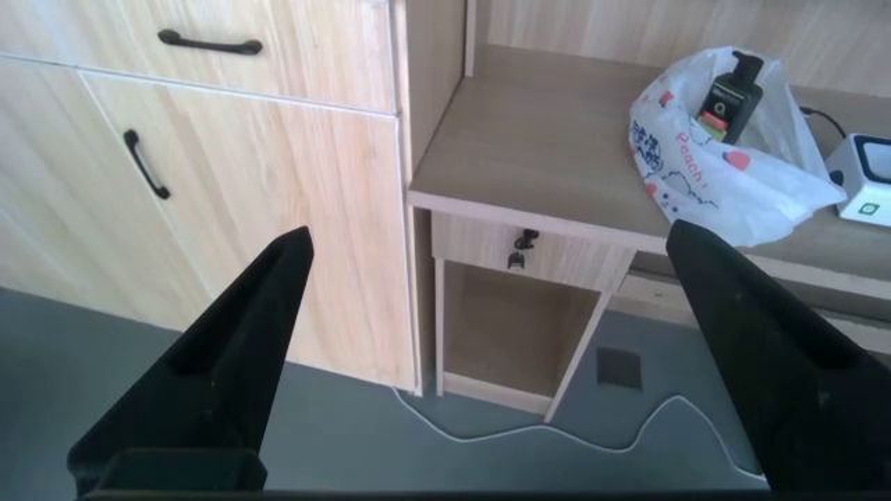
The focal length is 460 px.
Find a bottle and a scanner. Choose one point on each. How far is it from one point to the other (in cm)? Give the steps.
Bottle: at (727, 100), depth ≈ 58.5 cm
Scanner: at (870, 174), depth ≈ 53.0 cm
Gap across the image ≈ 16.8 cm
Depth gap = 58.5 − 53.0 = 5.5 cm
Total distance = √(gap across the image² + depth gap²) = √(16.8² + 5.5²) = 17.7 cm
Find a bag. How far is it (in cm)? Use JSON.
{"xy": [696, 167], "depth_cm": 50.7}
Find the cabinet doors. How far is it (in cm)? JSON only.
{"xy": [209, 195], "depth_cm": 65.4}
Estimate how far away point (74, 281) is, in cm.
96.8
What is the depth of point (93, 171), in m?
0.68
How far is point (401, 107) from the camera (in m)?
0.50
